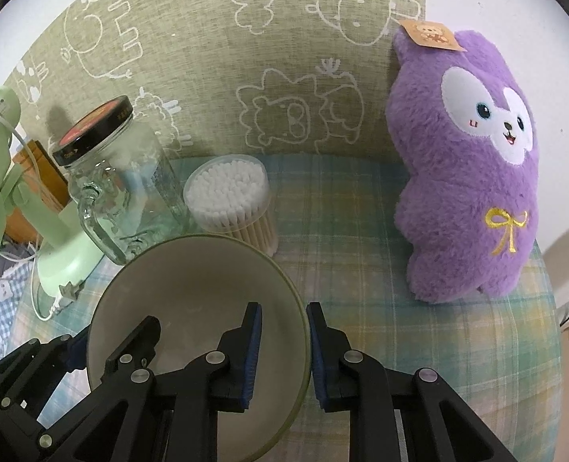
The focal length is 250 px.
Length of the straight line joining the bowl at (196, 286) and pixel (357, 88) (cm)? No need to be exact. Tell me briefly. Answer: About 22 centimetres, straight-line.
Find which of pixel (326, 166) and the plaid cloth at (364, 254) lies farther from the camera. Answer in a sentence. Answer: The more distant is pixel (326, 166).
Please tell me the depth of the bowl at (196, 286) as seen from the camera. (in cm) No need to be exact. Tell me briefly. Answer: 15 centimetres.
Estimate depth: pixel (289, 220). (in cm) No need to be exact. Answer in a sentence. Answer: I'd estimate 22 centimetres.
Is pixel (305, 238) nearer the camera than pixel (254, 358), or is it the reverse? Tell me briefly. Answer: Closer: pixel (254, 358)
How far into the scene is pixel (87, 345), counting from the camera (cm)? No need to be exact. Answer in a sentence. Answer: It's 9 centimetres away.
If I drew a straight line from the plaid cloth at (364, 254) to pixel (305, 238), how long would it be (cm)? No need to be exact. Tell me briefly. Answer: approx 5 centimetres
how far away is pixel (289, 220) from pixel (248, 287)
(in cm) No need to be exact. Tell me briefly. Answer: About 10 centimetres, straight-line.
